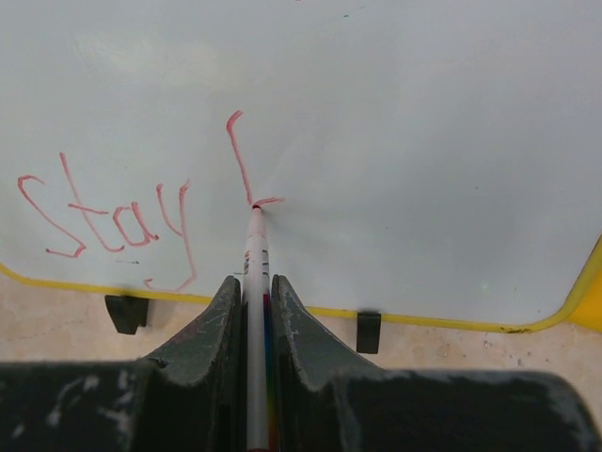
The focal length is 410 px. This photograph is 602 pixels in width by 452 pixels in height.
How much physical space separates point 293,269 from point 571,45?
0.157m

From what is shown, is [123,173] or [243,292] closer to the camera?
[243,292]

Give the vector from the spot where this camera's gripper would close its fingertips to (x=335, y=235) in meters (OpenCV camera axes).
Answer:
(0.033, -0.016, 0.067)

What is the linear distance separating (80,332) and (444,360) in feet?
0.812

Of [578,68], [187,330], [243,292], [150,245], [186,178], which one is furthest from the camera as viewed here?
[150,245]

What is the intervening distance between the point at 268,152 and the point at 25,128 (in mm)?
124

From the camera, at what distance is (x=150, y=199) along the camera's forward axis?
0.212 metres

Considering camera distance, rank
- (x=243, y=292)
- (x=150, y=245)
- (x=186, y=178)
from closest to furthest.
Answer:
(x=243, y=292), (x=186, y=178), (x=150, y=245)

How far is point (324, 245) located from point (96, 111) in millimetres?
131

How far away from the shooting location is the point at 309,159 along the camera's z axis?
0.190 meters

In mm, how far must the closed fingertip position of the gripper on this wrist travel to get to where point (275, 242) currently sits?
75

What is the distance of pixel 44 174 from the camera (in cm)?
20.9

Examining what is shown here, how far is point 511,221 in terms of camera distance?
20.0 centimetres

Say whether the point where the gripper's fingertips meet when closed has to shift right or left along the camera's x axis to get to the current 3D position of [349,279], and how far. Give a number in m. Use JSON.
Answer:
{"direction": "right", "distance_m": 0.042}

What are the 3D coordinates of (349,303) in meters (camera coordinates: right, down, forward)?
(0.028, 0.046, 0.245)

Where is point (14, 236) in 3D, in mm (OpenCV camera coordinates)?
(-180, 7, 242)

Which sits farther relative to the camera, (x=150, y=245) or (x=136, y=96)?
(x=150, y=245)

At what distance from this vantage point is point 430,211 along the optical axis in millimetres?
201

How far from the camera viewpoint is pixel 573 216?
0.637 ft

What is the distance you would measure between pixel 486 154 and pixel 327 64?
0.079 metres

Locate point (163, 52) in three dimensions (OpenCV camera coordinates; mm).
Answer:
(-57, -72, 165)

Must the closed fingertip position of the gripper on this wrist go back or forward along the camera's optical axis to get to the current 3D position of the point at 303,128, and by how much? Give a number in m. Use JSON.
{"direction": "forward", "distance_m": 0.032}

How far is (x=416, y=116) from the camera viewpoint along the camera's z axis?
0.173 m

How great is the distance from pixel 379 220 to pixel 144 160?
12.1cm

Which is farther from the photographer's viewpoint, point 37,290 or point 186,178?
point 37,290

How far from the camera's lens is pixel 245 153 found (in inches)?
7.50

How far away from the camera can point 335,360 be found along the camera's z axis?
0.078 m
